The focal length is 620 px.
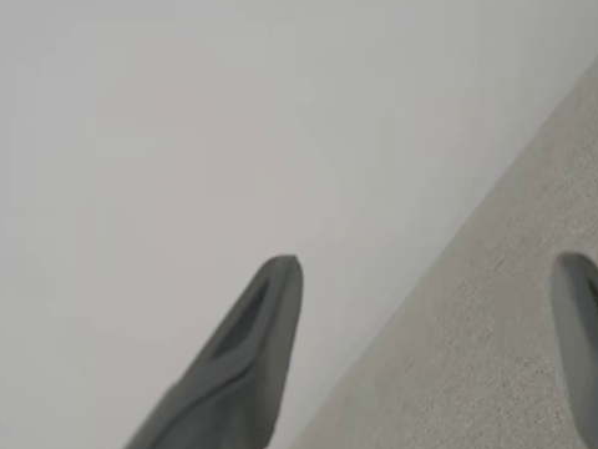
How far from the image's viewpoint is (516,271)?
33.0 centimetres

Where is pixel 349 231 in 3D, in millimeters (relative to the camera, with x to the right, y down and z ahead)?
(53, 7, 653)

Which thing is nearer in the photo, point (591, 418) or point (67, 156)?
point (591, 418)

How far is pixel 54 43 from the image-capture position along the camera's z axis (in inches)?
22.64

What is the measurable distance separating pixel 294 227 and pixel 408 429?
1.030 ft

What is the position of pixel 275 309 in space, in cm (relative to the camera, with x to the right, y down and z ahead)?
(-0.3, 1.3, 10.1)

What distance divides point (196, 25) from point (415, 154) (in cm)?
23.3

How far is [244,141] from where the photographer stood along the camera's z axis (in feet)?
2.00

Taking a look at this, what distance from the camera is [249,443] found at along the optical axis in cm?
9.1

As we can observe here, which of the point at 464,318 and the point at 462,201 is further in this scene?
the point at 462,201

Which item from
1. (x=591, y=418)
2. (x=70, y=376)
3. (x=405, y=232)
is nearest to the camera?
(x=591, y=418)

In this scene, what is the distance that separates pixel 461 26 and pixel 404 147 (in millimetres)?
131

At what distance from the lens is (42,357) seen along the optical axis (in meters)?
0.78

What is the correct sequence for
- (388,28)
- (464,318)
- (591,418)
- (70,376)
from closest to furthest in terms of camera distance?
(591,418), (464,318), (388,28), (70,376)

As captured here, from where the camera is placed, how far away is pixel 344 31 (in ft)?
1.77

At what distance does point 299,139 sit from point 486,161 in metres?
0.18

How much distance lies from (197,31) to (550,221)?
367mm

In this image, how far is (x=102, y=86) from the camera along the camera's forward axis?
59.2 cm

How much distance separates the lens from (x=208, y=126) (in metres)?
0.60

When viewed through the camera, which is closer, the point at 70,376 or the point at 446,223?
the point at 446,223

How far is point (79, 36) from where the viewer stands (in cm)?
56.9

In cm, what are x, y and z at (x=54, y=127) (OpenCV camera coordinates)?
(-22.6, -9.2, 62.0)

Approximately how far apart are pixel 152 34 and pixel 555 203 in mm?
391
